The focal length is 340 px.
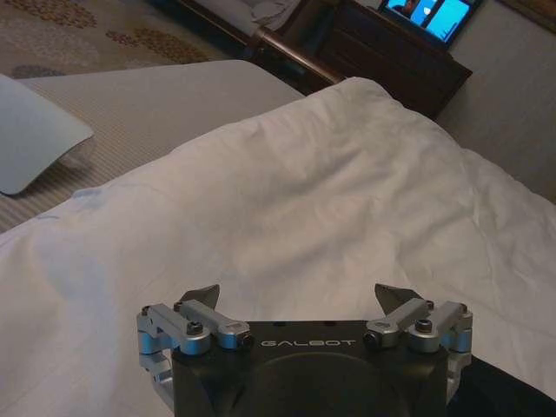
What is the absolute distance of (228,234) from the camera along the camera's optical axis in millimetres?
303

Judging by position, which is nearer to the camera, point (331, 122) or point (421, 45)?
point (331, 122)

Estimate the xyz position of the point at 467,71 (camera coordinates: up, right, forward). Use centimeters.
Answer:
(104.2, 138.1, 253.1)

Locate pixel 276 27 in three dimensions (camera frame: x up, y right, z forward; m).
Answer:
(1.424, -0.033, 2.633)

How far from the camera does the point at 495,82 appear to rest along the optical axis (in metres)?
2.90

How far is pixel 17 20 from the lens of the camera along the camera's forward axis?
171.3 centimetres

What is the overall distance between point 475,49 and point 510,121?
684mm

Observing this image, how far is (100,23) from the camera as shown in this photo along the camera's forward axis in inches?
85.72

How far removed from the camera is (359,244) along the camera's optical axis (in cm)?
44.2

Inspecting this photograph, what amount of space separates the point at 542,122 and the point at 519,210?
258.9cm

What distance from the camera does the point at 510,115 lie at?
295.6 cm

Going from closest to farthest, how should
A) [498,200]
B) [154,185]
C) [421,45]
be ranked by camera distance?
1. [154,185]
2. [498,200]
3. [421,45]

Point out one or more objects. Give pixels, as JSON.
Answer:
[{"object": "shirt", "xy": [512, 395]}]

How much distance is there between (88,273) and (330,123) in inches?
22.75

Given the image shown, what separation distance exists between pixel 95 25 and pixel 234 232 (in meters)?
2.43

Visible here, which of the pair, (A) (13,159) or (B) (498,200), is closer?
(A) (13,159)

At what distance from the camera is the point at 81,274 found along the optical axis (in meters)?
0.20

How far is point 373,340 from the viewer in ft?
0.41
